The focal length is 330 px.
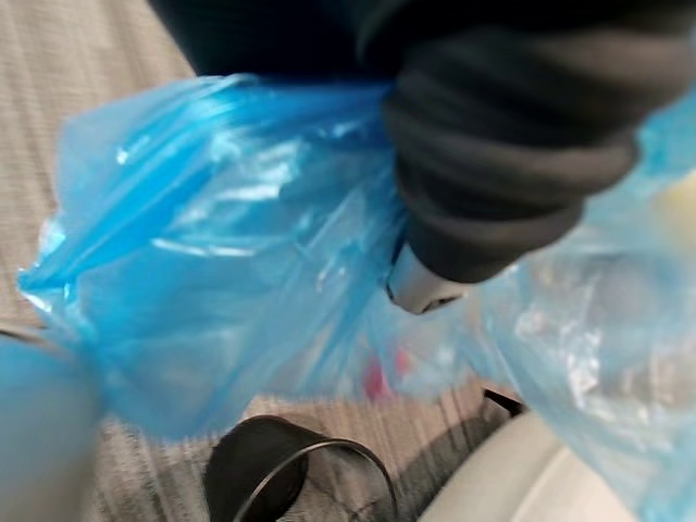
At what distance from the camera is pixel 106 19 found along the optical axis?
54.5cm

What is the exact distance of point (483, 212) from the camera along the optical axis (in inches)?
2.51

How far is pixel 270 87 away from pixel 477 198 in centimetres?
5.7

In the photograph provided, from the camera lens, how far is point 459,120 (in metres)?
0.055

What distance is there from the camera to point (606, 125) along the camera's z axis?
0.161 ft

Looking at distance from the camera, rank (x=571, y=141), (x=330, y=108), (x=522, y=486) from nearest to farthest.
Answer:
(x=571, y=141), (x=330, y=108), (x=522, y=486)

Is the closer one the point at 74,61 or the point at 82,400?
the point at 82,400

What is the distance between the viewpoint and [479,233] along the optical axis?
6.7cm

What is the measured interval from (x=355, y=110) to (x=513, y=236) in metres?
0.052

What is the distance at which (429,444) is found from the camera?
0.823 metres

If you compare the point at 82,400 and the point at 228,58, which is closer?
the point at 228,58

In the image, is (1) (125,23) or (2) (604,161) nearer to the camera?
(2) (604,161)

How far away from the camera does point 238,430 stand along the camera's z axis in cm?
54.5

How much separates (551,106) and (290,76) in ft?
0.188

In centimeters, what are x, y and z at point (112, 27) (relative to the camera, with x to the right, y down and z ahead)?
(-41.6, -41.2, 55.0)

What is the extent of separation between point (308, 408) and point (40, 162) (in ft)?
1.939

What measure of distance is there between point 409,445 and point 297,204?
2.692 ft

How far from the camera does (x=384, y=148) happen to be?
9.3 centimetres

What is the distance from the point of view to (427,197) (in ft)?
0.227

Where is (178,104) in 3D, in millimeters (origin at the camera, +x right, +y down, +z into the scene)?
(-50, -46, 92)

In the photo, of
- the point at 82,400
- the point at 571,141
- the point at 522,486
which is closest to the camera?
the point at 571,141

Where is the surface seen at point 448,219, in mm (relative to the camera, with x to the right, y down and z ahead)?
(19, -11, 69)

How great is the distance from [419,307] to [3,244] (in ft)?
1.948
